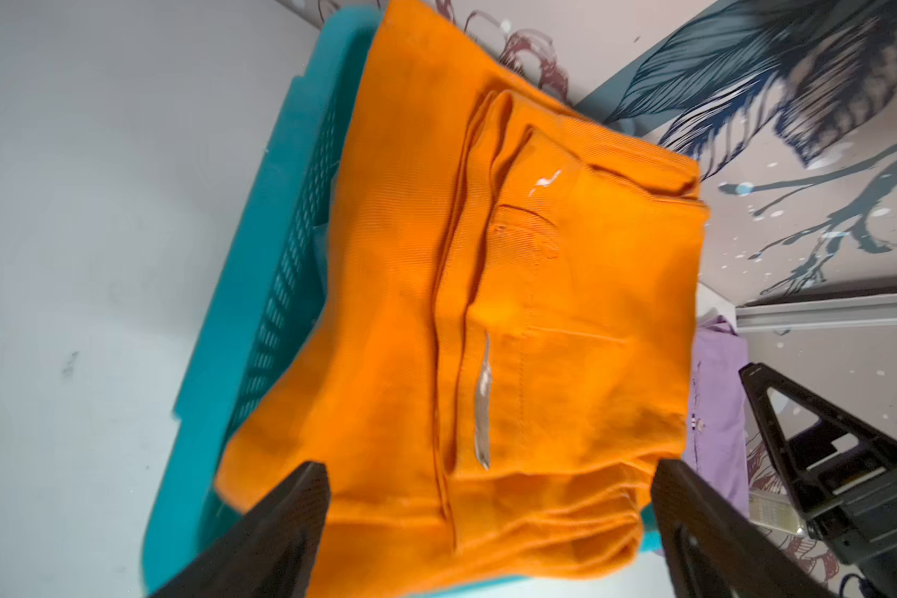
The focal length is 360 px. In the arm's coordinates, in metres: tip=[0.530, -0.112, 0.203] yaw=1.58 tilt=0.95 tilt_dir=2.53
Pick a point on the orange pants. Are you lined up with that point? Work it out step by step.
Orange pants: at (568, 317)
Going straight down, the gripper lands at: (370, 432)
Gap right in the image ≈ 0.116 m
Gap up in the image ≈ 0.056 m
Image right, in the arm's axes = (cos(yaw), sin(yaw)) = (cos(1.58), sin(1.58)) = (-0.009, 1.000)
Image up, in the arm's axes = (-sin(yaw), cos(yaw)) = (-1.000, -0.009)
Move = gap right * image right + gap up * image up = 0.116 * (-0.009, 1.000) + 0.056 * (-1.000, -0.009) = (-0.057, 0.115) m
New position = tip + move = (0.530, -0.112) + (-0.057, 0.115) = (0.473, 0.003) m
Distance to move = sqrt((-0.057)^2 + 0.115^2) = 0.128 m
Lined up (within 0.02 m)? 0.128 >= 0.02, so no
